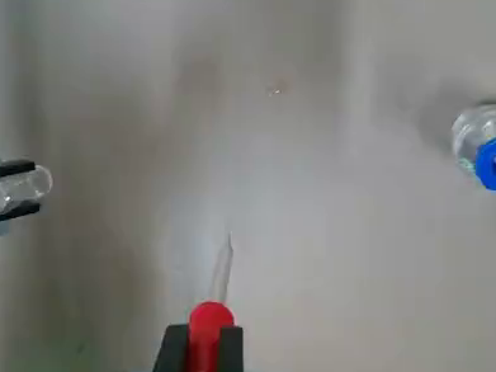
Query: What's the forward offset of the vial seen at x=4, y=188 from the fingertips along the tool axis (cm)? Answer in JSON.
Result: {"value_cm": 22.2}
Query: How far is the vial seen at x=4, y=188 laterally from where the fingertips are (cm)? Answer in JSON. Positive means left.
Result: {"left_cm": 16.8}
